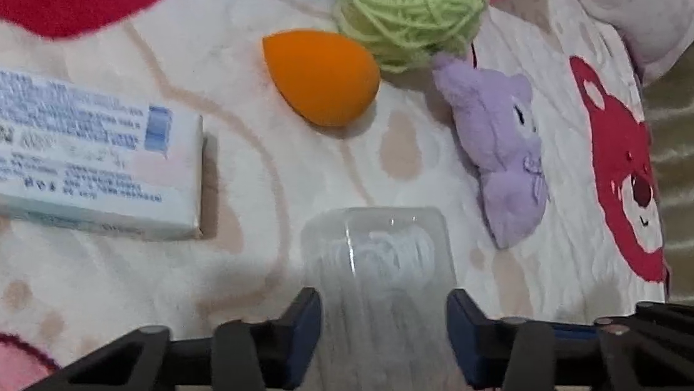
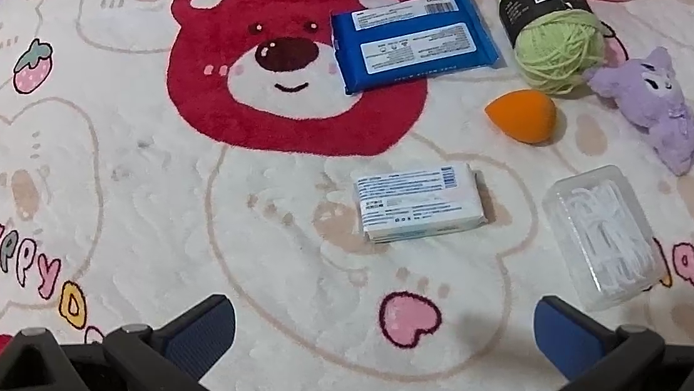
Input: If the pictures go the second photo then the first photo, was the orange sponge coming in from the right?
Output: Yes
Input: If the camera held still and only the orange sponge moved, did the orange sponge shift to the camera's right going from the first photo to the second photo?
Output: Yes
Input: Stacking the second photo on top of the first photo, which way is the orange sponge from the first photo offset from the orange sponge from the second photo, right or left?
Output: Left
